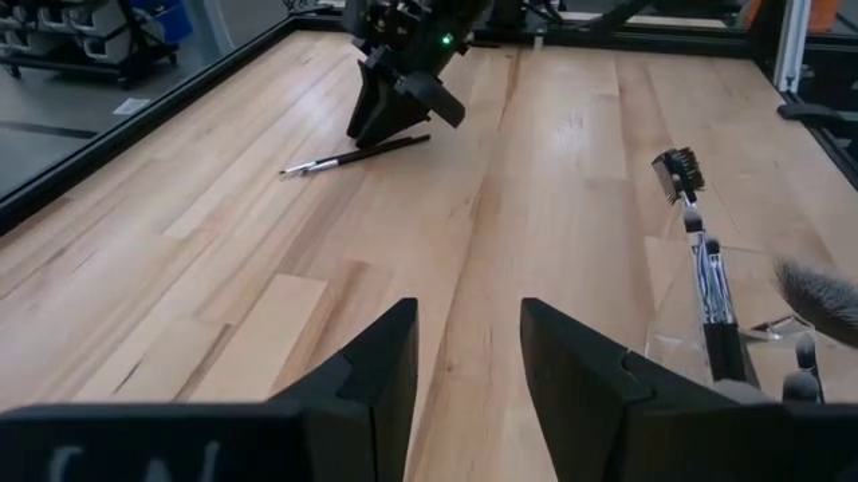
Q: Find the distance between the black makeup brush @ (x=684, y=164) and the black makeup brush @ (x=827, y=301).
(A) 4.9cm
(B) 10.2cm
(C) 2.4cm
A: B
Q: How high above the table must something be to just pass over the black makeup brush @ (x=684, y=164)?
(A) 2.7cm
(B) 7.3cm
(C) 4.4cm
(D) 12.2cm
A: D
